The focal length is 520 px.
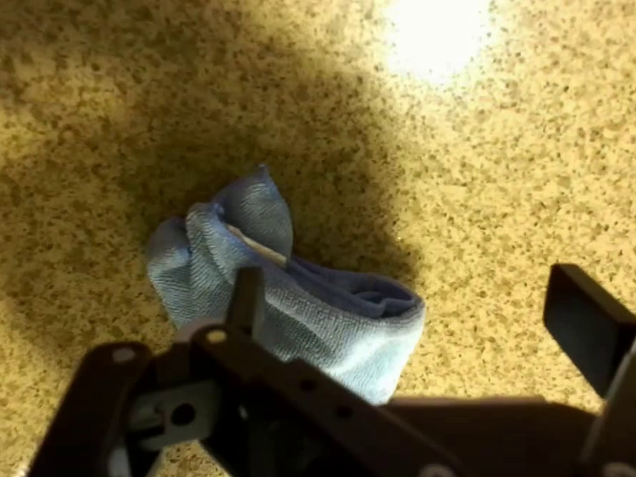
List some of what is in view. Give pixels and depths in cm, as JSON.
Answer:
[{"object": "folded cloth", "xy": [344, 328], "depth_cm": 26.5}]

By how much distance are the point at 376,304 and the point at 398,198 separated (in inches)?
2.55

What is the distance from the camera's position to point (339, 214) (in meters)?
0.316

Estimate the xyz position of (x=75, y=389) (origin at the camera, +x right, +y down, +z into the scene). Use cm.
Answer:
(-4.5, 2.8, 9.6)

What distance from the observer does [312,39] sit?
28.9cm

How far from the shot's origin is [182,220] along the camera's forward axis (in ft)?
1.011

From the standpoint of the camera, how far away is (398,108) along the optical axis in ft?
0.982

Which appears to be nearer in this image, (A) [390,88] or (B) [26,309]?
(A) [390,88]

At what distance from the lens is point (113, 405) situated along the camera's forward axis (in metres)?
0.091

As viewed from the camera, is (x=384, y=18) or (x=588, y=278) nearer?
(x=588, y=278)

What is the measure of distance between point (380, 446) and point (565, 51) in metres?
0.284

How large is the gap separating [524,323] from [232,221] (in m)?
0.194

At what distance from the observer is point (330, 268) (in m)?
0.312

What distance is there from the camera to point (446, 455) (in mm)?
73

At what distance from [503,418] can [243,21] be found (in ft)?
0.842

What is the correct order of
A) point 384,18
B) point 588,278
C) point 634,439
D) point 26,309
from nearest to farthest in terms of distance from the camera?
point 634,439
point 588,278
point 384,18
point 26,309

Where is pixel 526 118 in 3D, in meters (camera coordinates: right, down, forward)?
(0.119, -0.069, 0.300)

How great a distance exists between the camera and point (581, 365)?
0.468ft
